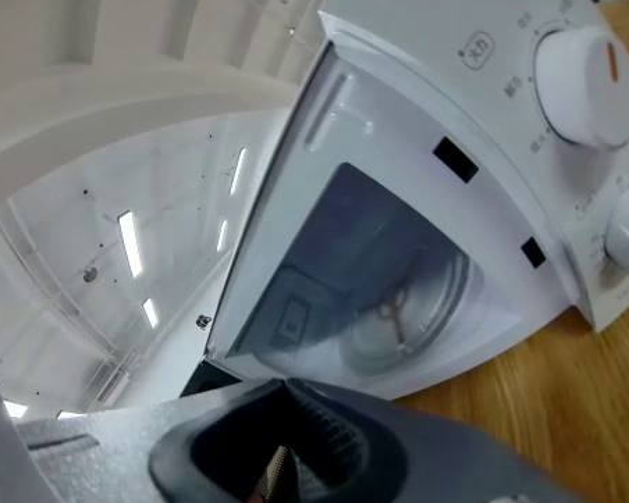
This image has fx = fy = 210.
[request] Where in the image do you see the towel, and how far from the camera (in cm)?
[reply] No towel in this image.
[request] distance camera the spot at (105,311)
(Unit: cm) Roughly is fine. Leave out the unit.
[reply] 250
